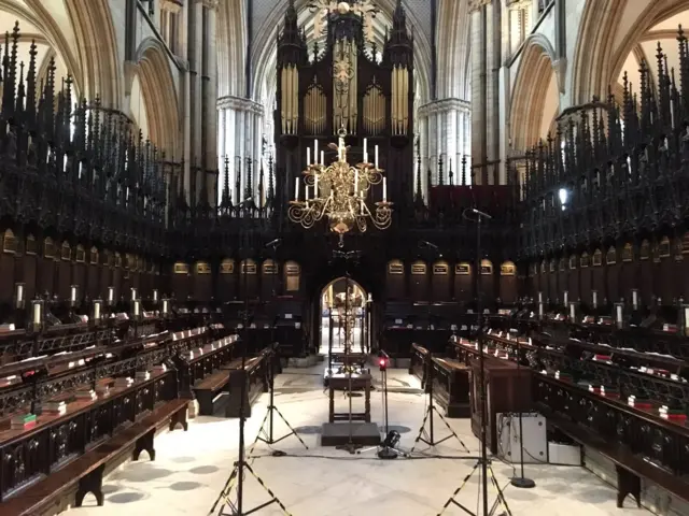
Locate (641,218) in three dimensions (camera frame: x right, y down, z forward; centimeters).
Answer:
(499, -66, 972)

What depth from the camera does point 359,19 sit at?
63.7 ft

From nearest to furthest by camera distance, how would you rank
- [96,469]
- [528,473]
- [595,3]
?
[96,469] < [528,473] < [595,3]

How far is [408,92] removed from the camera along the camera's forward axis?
19.2 meters

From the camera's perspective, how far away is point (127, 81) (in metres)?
14.8

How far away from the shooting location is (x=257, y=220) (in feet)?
57.6

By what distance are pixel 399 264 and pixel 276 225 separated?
3.95m

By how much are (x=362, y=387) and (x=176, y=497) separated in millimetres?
4047

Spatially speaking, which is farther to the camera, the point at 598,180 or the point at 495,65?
the point at 495,65

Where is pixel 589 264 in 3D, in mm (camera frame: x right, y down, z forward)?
(5151, 147, 12148)

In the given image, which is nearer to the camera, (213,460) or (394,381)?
(213,460)

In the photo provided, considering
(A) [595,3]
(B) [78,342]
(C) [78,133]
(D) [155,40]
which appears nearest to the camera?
(B) [78,342]

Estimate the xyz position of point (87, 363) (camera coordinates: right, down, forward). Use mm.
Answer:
(-2782, 1149, 6258)

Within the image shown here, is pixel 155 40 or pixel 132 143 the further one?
pixel 155 40

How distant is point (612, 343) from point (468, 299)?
25.5 feet

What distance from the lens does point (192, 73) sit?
21.0 meters

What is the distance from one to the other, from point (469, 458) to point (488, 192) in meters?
13.4

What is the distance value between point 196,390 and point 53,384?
3.86 metres

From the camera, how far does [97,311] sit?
912 centimetres

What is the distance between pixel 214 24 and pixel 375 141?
8.59 m

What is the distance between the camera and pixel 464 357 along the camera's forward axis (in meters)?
11.3

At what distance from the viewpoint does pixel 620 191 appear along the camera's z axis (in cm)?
1038

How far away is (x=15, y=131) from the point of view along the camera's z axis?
28.8ft
